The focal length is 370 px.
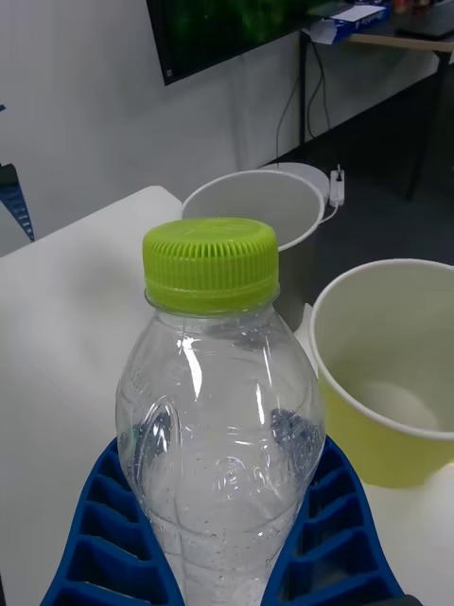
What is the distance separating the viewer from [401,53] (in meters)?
2.766

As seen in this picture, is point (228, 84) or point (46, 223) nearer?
point (46, 223)

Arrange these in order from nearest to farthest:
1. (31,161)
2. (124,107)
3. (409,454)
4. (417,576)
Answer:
(409,454), (417,576), (31,161), (124,107)

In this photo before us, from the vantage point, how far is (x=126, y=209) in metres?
1.029

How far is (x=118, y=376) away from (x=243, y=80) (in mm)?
2042

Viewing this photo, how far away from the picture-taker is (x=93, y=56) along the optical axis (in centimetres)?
159.0

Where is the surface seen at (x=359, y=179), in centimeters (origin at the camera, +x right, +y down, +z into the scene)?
(84.1, -77.9, 227.5)

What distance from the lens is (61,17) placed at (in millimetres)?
1455

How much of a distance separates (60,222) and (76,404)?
1.522 meters

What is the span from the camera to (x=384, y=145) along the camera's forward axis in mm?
2499

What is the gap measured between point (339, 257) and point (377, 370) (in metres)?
1.372

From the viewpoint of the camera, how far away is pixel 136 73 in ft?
5.694

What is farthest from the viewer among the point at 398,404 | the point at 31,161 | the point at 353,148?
the point at 353,148

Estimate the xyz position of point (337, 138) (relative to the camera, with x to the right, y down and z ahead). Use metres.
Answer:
(0.824, -1.210, 2.669)

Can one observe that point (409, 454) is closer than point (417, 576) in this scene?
Yes

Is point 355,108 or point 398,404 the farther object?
point 355,108

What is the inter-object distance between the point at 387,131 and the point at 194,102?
1488 millimetres

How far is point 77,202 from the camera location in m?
1.902

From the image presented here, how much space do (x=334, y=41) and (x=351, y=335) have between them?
1946 mm

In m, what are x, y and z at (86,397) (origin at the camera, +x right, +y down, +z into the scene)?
(-0.235, 0.156, 0.638)

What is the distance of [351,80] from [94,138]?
191.8cm

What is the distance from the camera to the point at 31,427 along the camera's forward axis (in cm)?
61.2

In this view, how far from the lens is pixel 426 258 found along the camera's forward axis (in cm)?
174.1
